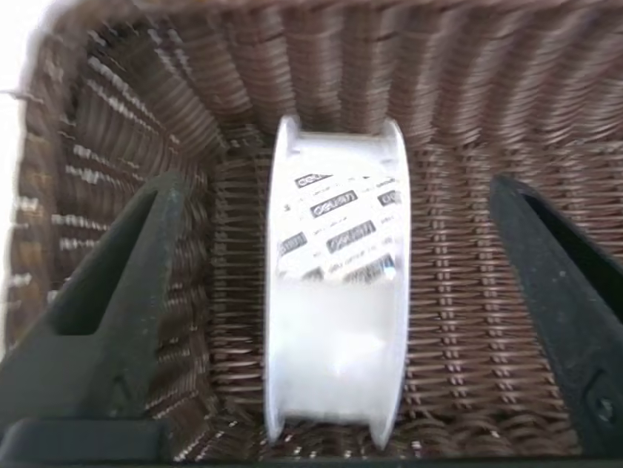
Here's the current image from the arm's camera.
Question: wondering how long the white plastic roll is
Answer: 8.8 cm.

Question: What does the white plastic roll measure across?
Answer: Around 3.8 cm across.

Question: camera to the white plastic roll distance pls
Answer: Looks like 12.7 cm.

